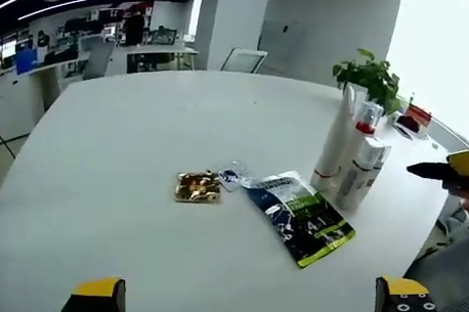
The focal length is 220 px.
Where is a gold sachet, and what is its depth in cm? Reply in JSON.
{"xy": [198, 185], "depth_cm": 31.8}
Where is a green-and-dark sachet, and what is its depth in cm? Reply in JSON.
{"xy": [299, 218], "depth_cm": 29.7}
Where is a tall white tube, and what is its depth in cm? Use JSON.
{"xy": [332, 140], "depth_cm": 30.7}
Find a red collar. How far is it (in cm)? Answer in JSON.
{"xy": [365, 129], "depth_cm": 30.5}
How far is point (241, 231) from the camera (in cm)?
26.6
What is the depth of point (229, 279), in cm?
21.2
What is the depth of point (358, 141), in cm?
31.6
